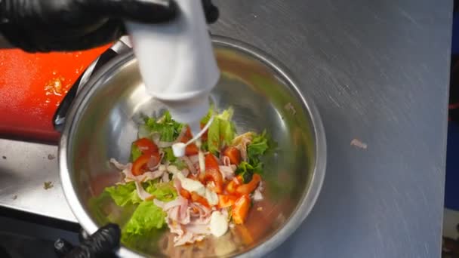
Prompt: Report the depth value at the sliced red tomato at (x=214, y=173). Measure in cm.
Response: 62cm

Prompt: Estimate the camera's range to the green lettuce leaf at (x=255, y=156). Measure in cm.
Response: 63cm

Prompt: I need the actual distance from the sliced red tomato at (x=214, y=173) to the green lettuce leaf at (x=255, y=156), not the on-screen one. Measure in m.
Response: 0.05m

